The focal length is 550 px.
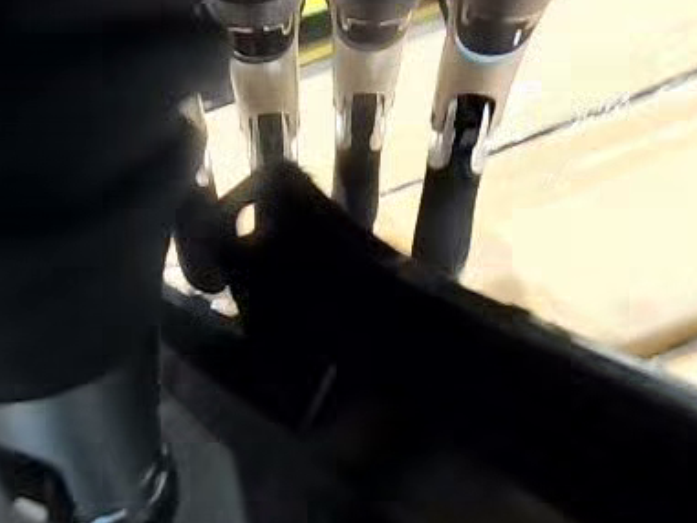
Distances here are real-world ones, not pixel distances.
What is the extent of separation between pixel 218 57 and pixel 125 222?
2.1cm

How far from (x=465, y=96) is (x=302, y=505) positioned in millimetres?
89

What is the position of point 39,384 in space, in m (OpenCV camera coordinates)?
(-0.038, 0.015, 0.067)

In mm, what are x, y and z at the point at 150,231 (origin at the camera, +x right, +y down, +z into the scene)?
(-22, -3, 62)

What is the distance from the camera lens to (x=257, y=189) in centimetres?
12.7

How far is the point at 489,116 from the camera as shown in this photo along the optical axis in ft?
0.377

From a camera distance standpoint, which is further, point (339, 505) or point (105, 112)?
point (339, 505)

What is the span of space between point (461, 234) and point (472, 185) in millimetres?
12

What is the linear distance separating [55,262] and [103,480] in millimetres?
40

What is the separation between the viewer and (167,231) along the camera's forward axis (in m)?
0.065

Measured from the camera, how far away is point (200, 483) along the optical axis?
120 millimetres

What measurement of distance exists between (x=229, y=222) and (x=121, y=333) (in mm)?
56

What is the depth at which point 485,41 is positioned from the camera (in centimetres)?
10.0

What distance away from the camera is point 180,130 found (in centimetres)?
6.0

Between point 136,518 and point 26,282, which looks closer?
point 26,282

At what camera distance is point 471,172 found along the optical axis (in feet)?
0.400

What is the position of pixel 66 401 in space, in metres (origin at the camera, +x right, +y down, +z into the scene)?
(-0.036, 0.018, 0.070)

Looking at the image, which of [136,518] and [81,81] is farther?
[136,518]

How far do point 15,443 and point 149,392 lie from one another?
0.018 metres

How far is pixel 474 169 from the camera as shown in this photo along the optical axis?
121 millimetres

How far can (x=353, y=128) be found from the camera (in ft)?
0.411
